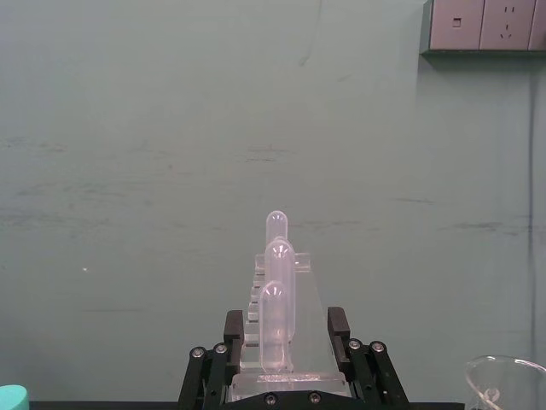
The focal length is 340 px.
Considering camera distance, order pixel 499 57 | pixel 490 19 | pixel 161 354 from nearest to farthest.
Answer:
pixel 490 19
pixel 499 57
pixel 161 354

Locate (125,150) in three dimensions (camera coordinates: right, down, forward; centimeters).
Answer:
(-26.2, -9.9, 60.3)

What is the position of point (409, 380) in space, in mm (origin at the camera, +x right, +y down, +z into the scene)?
(294, 370, 707)

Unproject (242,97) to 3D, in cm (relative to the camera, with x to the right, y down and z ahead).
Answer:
(-5.1, -19.1, 59.3)

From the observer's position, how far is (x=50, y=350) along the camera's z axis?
67.8cm

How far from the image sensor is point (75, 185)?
61.5 cm

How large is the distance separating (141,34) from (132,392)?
707 mm

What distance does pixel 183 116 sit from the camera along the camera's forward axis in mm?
593

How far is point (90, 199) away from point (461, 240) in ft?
2.340

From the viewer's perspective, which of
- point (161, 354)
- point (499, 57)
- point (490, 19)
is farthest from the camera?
point (161, 354)

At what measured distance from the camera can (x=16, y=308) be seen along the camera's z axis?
65.9 cm

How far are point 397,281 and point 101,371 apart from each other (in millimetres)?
632

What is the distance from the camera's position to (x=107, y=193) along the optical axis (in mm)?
618

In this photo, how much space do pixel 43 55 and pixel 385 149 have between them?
0.624 meters

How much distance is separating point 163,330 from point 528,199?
30.26 inches

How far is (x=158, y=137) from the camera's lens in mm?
597

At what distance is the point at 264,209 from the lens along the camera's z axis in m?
0.621

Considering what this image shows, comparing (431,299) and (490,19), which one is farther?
(431,299)

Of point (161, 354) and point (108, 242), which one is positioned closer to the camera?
point (108, 242)

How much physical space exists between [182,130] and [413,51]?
435mm

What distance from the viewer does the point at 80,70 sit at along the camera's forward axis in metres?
0.577

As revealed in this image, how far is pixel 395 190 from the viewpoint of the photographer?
629mm
